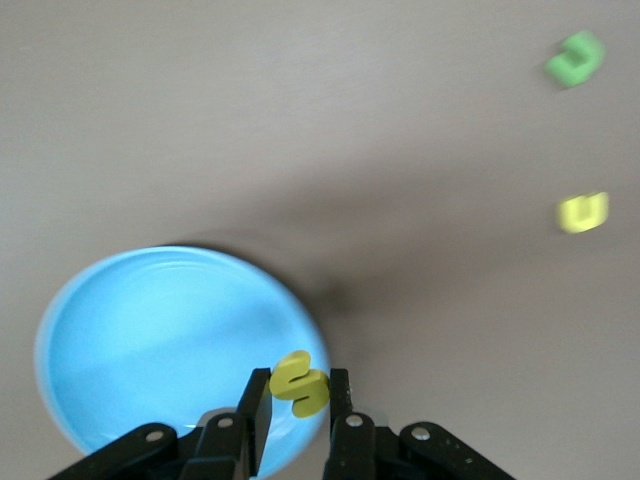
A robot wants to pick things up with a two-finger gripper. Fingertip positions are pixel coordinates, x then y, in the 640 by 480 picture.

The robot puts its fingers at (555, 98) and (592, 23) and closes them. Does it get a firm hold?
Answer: Yes

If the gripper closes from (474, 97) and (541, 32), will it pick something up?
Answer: No

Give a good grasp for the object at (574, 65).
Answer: [[551, 89], [594, 33]]

